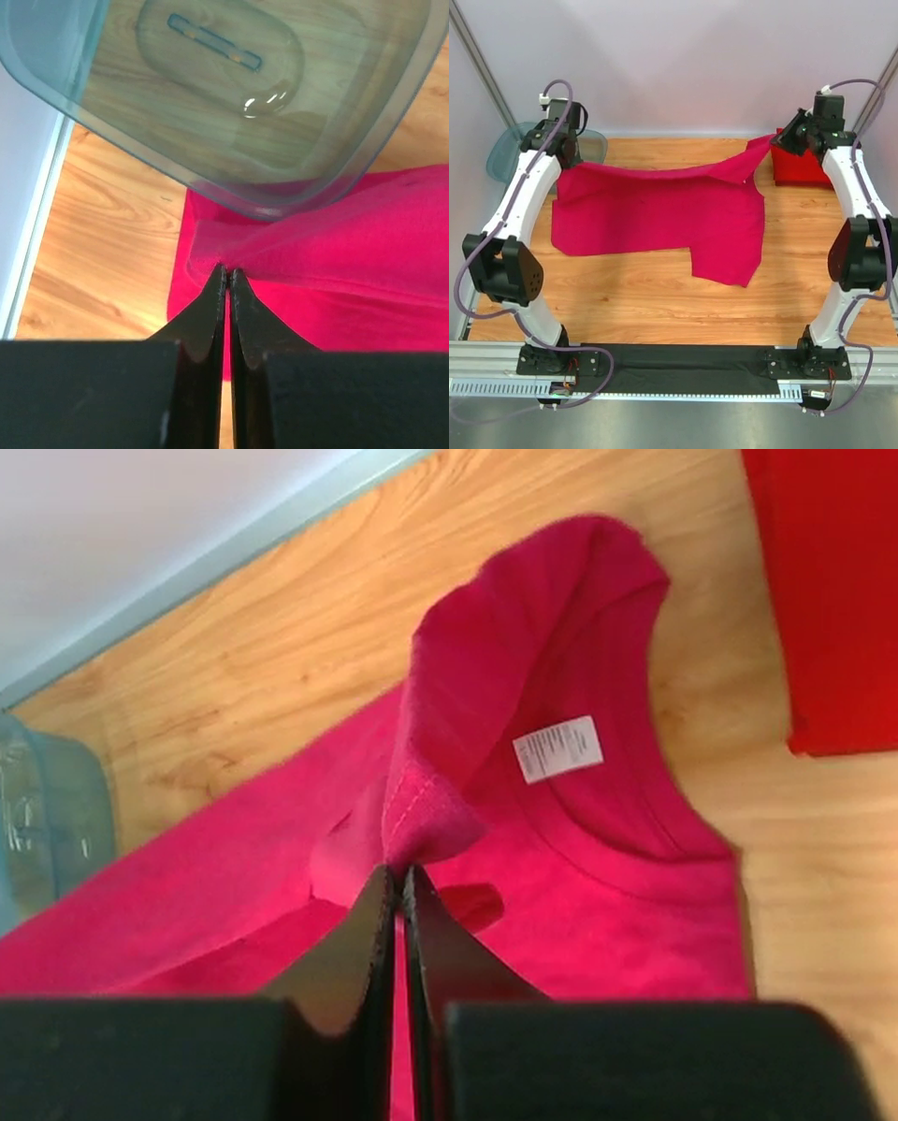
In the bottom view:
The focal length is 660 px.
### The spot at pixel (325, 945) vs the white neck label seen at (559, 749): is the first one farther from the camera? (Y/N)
N

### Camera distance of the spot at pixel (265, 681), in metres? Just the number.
0.479

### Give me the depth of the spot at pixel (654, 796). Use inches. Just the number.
12.8

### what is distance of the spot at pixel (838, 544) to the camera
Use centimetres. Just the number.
24.1

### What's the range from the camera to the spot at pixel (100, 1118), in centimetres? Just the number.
2.9

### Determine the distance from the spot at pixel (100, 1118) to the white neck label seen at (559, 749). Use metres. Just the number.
0.319

